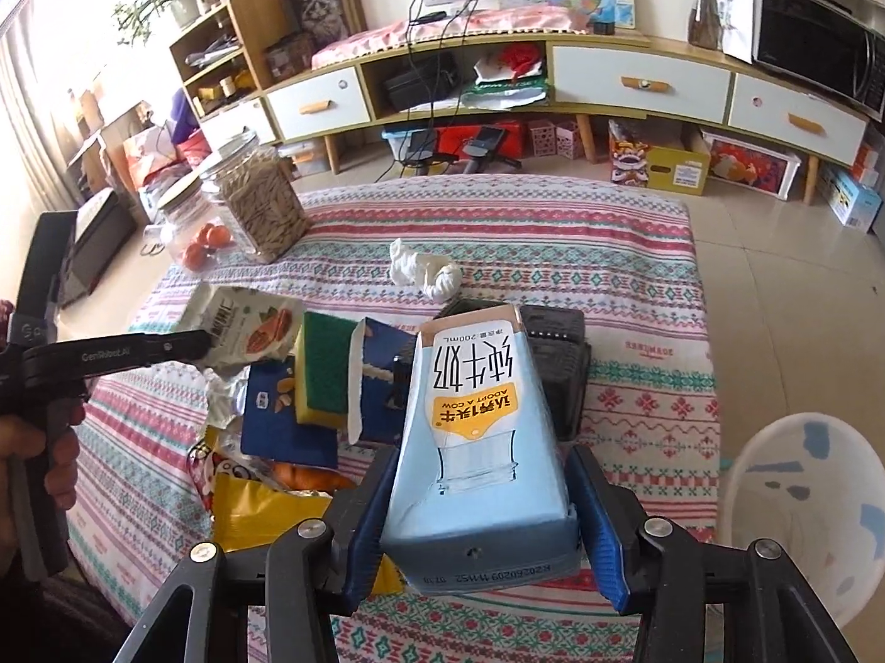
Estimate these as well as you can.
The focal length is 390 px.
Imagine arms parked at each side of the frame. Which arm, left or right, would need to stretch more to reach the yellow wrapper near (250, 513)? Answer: right
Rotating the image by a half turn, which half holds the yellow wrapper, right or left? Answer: right
